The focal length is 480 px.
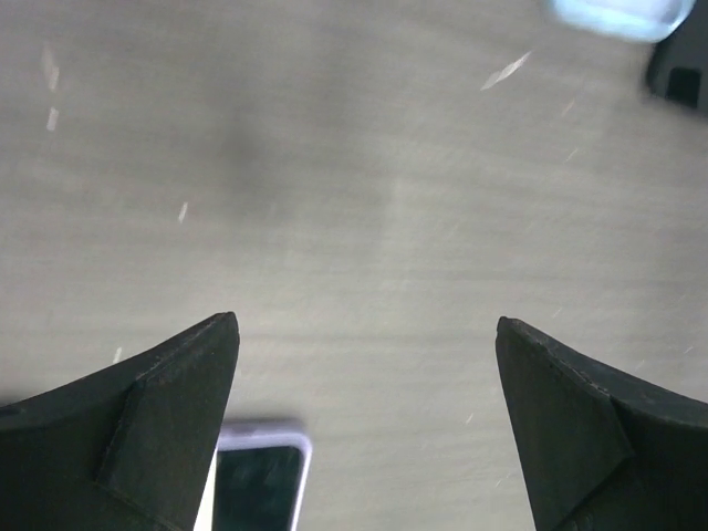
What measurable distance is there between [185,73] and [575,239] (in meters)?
0.22

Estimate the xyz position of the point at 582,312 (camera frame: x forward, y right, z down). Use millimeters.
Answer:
(293, 144, 30)

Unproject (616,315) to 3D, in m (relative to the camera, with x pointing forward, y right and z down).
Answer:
(0.304, 0.172, 0.033)

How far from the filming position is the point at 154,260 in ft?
0.68

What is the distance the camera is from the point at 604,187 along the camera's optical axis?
0.26m

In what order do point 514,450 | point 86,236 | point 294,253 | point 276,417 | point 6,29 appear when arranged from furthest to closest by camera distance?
1. point 514,450
2. point 276,417
3. point 294,253
4. point 86,236
5. point 6,29

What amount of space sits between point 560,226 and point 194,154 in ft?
0.64

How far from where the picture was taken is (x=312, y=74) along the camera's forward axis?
7.80 inches

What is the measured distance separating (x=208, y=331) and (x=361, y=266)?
0.392 feet

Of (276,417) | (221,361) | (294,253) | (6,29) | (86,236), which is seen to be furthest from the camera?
(276,417)

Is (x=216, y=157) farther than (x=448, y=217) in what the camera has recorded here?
No

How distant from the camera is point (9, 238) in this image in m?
0.19

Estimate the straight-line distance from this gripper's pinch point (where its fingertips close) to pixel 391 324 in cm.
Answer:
10.8

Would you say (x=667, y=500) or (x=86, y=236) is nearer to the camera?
(x=667, y=500)

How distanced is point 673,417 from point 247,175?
0.18m

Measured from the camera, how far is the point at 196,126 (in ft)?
0.63

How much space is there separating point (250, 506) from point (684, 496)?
0.25 meters

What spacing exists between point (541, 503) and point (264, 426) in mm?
173

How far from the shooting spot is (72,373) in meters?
0.22

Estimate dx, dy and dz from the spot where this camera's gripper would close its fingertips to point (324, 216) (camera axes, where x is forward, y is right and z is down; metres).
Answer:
(0.073, -0.016, -0.041)

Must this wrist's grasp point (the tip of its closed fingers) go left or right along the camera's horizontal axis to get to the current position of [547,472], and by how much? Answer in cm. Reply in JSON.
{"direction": "right", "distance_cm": 4.0}

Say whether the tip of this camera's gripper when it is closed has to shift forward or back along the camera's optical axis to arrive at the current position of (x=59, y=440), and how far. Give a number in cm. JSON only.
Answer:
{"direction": "back", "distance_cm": 8.2}

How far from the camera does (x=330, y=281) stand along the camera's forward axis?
0.23 metres

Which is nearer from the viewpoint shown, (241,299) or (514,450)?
(241,299)

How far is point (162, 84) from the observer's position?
18.4cm

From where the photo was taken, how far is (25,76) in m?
0.17

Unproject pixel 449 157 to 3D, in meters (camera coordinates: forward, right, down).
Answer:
(0.229, 0.046, -0.052)
